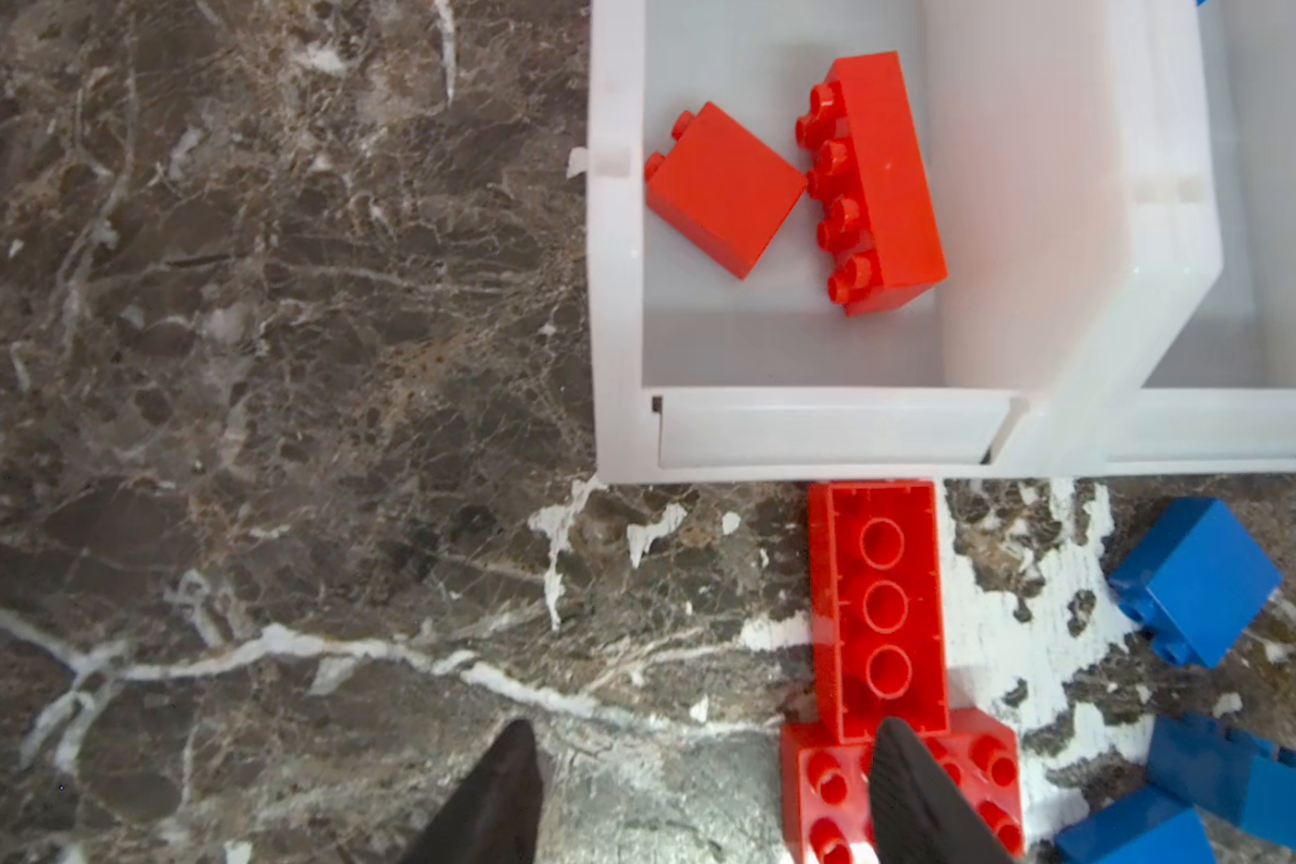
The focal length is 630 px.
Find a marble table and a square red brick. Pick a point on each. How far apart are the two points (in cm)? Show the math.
Marble table: pixel (223, 327), depth: about 17.9 cm
Square red brick: pixel (721, 190), depth: about 18.4 cm
Offset across the image: about 14.8 cm
Depth offset = 18.4 - 17.9 = 0.5 cm
Straight-line distance = sqrt(offset across the image^2 + depth offset^2) = sqrt(14.8^2 + 0.5^2) = 14.8 cm
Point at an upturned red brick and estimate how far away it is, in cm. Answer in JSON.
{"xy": [880, 604], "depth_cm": 17.5}
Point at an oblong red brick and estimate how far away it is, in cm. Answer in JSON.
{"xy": [876, 181], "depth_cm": 17.4}
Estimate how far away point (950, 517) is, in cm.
20.1
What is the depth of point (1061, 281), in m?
0.148
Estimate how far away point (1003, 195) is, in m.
0.171
